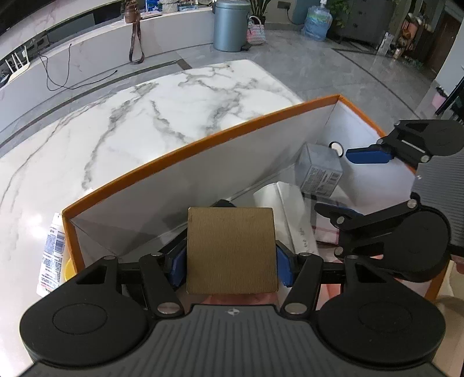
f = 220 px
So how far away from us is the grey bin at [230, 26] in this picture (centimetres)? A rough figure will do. Depth: 115 cm.
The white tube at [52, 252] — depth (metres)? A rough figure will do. Its depth is about 0.17 m.
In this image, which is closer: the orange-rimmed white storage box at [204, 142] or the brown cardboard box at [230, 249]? The brown cardboard box is in front.
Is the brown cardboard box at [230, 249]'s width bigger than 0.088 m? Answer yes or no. No.
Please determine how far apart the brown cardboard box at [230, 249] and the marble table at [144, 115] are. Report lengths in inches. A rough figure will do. They're about 12 in apart.
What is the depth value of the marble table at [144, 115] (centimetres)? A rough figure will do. Looks like 33 cm.
